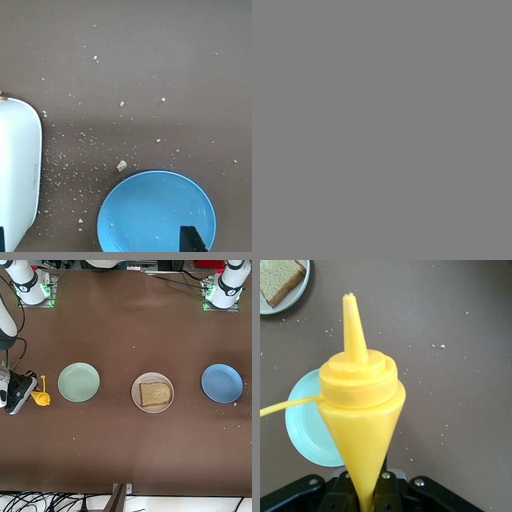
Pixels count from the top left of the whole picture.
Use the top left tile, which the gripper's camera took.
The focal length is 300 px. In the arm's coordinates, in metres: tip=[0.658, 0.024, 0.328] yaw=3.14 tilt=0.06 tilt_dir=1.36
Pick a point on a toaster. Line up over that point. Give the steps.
Toaster: at (10, 155)
Where the gripper would land: (108, 127)
Offset right in the image ≈ -0.114 m
Offset up in the image ≈ -0.005 m
Image right, in the arm's axes = (cos(yaw), sin(yaw)) = (cos(3.14), sin(3.14)) = (-1.000, 0.002)
Image up, in the arm's axes = (-sin(yaw), cos(yaw)) = (-0.002, -1.000)
Move = offset right * image right + offset up * image up = -0.114 * (-1.000, 0.002) + (-0.005) * (-0.002, -1.000) = (0.114, 0.005) m
Target = tip + move = (0.658, 0.024) + (0.114, 0.005) = (0.772, 0.029) m
Length of the move = sqrt(0.114^2 + 0.005^2) = 0.114 m
Lined up before the move (within 0.02 m)? 0.114 >= 0.02, so no
